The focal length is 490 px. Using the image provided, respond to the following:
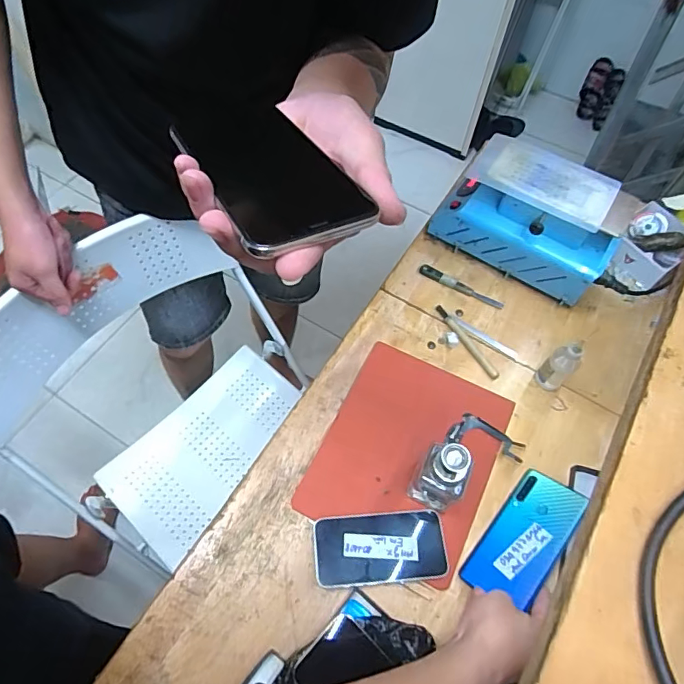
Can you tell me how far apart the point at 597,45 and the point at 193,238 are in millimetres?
1648

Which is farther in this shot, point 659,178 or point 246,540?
point 659,178

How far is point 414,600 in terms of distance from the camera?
538mm

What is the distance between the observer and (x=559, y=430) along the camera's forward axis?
63.0cm

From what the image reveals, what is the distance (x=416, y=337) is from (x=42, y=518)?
1055 millimetres

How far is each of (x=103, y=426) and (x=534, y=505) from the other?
1.144m

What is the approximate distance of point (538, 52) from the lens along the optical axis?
5.813 feet

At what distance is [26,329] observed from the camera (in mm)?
632

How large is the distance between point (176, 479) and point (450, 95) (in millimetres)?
1740

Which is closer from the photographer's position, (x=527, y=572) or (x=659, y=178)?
(x=527, y=572)

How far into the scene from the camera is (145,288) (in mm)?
736

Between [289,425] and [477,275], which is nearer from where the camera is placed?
[289,425]

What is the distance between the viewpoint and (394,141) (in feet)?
5.857

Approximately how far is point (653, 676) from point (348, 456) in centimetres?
44.6

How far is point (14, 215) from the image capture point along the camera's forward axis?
0.536 metres

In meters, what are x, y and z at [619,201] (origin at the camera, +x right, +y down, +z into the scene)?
(0.355, -0.180, 0.638)

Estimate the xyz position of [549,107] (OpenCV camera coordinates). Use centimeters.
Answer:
(78.9, -89.2, 188.5)

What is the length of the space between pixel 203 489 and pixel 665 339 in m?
0.789

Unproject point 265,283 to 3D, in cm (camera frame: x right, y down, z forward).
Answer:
(-14.5, -11.1, 93.0)

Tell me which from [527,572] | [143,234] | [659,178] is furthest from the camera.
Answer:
[659,178]

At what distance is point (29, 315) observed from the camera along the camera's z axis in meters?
0.626

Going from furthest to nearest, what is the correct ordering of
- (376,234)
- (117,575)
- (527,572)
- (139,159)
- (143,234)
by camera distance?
(376,234)
(117,575)
(143,234)
(139,159)
(527,572)

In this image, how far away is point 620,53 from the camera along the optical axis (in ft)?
5.372
